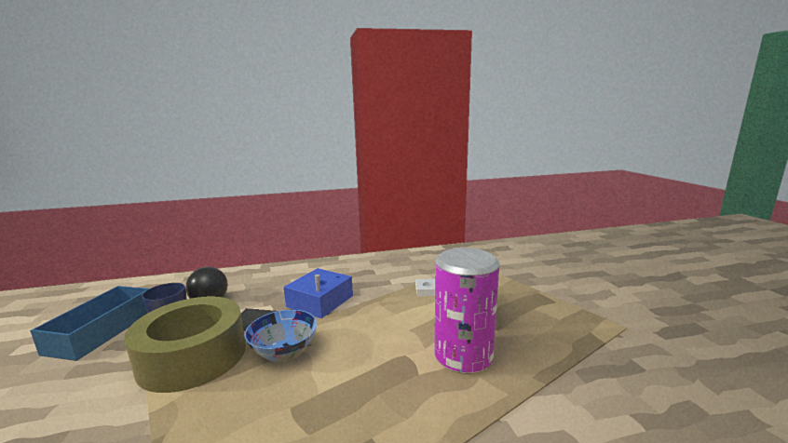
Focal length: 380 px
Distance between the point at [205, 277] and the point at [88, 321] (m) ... 0.157
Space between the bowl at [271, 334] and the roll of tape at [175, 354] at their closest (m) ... 0.008
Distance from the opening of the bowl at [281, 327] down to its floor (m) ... 0.030
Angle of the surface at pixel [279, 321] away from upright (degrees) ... 28
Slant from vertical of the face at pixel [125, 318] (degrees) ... 0
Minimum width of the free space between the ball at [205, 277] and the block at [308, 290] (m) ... 0.094
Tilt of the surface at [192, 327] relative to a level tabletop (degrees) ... 90
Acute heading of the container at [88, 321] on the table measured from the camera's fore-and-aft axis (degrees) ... 12
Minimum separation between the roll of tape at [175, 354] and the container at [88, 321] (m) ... 0.077
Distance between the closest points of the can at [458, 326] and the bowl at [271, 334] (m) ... 0.136
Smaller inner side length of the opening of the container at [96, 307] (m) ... 0.052
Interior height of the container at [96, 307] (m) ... 0.033
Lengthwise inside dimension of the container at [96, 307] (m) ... 0.113
